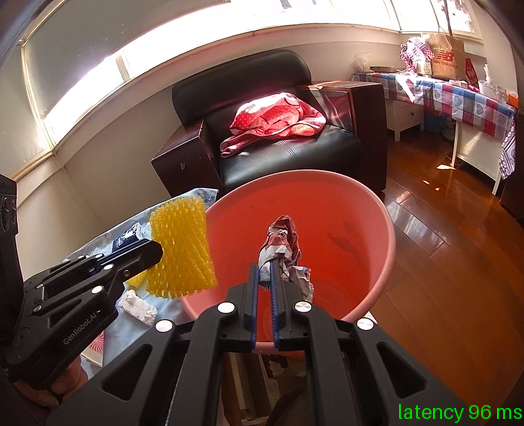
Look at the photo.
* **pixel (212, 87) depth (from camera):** 92 cm.
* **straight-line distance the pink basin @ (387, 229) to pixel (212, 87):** 111 cm.
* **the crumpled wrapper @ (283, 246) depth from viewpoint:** 14 cm.
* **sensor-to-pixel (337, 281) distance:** 36 cm.
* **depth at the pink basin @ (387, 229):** 15 cm.
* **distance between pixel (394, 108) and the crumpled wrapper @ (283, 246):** 154 cm.
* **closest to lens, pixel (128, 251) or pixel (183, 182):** Pixel (128, 251).
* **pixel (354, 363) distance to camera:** 6 cm.
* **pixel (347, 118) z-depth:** 69 cm.
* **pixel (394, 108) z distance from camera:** 107 cm.
